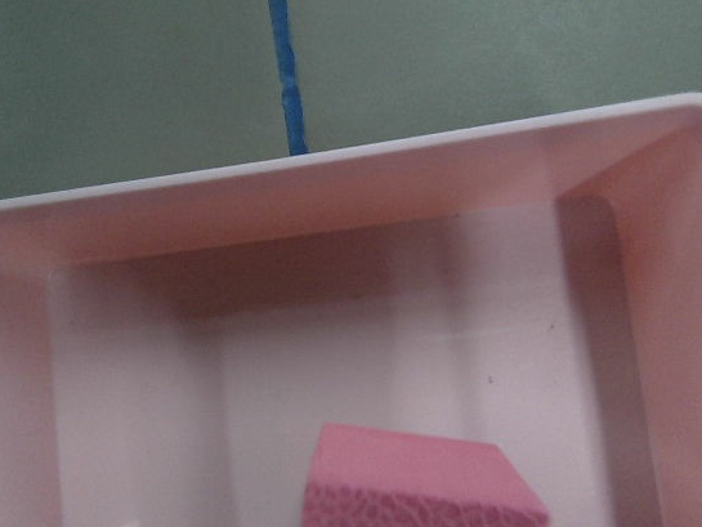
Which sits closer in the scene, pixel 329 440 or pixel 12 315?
pixel 329 440

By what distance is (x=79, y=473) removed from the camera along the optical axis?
316mm

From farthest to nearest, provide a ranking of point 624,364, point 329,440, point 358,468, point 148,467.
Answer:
point 148,467 > point 624,364 > point 329,440 > point 358,468

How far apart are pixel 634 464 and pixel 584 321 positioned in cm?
7.1

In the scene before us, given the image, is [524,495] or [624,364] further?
[624,364]

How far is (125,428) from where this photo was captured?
0.315 meters

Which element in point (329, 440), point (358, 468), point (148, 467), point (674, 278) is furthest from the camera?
point (148, 467)

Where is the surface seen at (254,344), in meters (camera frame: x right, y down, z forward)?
(-0.051, 0.043, 0.311)

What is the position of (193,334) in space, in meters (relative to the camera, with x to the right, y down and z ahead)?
(-0.084, 0.038, 0.316)

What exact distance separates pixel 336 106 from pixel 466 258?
0.107m

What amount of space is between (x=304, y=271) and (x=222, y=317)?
0.166 feet

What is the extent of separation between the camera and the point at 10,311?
1.000 feet

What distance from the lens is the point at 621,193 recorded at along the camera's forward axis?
0.280 meters

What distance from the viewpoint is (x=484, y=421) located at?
292 millimetres

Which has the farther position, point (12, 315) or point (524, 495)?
point (12, 315)

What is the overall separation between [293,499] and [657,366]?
0.609 ft

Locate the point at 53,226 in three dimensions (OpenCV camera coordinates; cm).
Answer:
(-12.8, -1.6, 25.6)

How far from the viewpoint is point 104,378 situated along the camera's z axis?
320 mm

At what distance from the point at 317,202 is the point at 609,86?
0.537ft

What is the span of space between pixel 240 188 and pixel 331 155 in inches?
1.65

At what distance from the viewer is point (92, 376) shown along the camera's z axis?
321 mm

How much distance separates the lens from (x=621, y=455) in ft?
0.928

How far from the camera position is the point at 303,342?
308 mm
